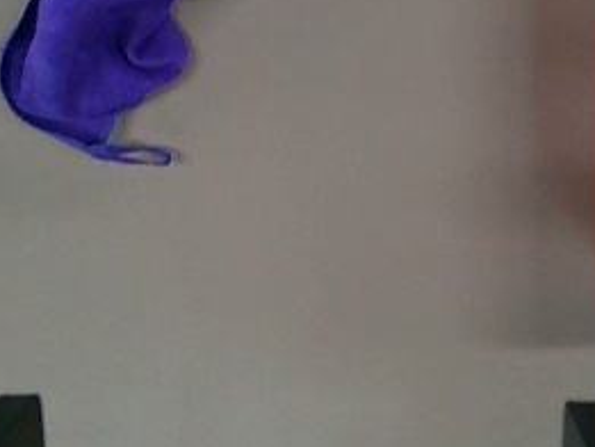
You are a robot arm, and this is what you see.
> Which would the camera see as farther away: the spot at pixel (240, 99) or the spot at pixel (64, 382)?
The spot at pixel (64, 382)
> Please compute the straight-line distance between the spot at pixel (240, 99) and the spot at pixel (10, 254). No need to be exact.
183 mm
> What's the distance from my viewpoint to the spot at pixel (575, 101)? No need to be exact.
510 mm
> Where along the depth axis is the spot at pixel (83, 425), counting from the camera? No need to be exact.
635 mm
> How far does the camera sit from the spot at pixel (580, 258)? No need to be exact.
553 mm
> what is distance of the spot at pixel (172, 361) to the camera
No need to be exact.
609 mm
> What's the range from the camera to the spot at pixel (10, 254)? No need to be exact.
585 mm
